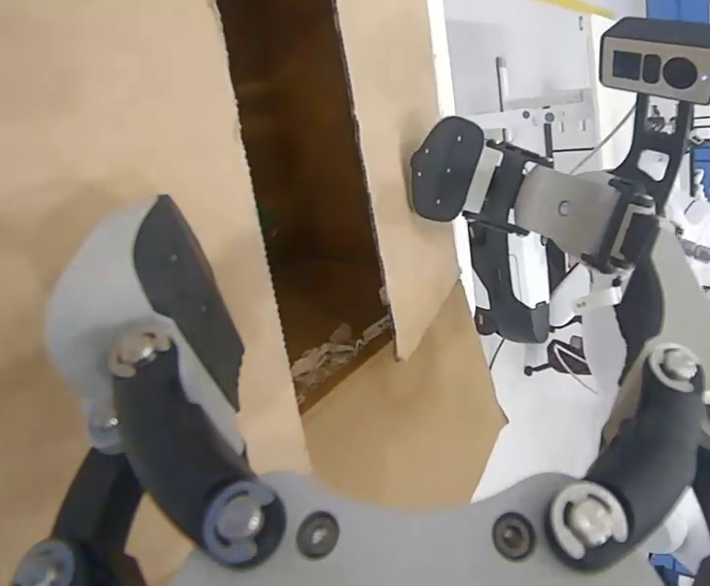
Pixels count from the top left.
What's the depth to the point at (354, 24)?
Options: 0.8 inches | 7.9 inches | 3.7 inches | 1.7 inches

7.9 inches

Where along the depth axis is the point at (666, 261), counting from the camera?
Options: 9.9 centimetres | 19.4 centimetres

9.9 centimetres

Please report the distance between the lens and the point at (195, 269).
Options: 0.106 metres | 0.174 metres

0.106 metres

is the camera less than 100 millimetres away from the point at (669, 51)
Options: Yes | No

No

